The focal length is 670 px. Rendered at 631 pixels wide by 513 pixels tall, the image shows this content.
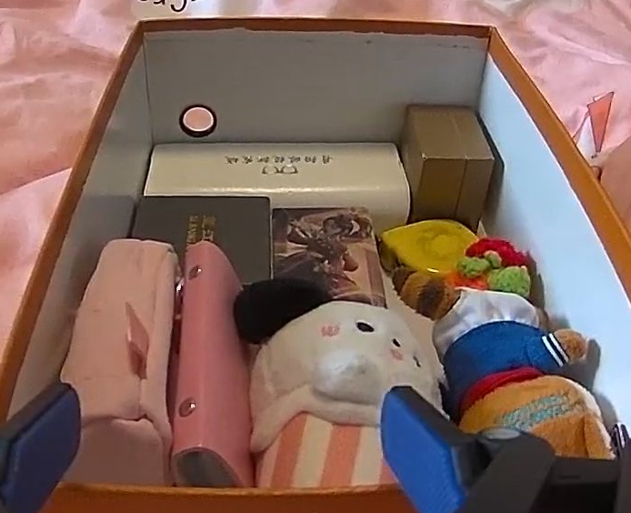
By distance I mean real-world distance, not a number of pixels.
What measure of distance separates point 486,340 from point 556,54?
1.186 feet

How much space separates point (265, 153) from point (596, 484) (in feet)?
1.138

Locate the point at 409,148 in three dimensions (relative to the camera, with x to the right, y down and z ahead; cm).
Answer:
(5.7, -6.4, 40.4)

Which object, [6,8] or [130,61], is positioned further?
[6,8]

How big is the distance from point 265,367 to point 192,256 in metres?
0.056

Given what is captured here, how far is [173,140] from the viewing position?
42.2cm

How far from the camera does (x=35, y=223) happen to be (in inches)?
14.56

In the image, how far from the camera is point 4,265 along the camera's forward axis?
0.359 meters

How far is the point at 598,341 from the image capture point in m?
0.259

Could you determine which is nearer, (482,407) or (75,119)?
(482,407)

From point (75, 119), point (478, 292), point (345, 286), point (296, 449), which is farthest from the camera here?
point (75, 119)

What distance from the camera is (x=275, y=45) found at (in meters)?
0.386

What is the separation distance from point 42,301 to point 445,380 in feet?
0.537

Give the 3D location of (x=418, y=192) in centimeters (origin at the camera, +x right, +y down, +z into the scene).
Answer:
(6.0, -3.7, 39.0)

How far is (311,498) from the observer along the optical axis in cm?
15.4

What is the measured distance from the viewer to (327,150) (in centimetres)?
42.1

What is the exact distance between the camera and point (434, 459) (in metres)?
0.109

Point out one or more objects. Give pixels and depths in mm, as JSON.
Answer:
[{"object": "pink case", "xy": [207, 377], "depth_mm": 231}, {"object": "yellow round toy", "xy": [431, 246], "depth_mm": 372}, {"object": "orange cardboard box", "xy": [626, 263], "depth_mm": 234}, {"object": "pink pouch", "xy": [121, 350], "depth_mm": 219}, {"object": "white carton", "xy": [281, 173], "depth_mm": 401}]
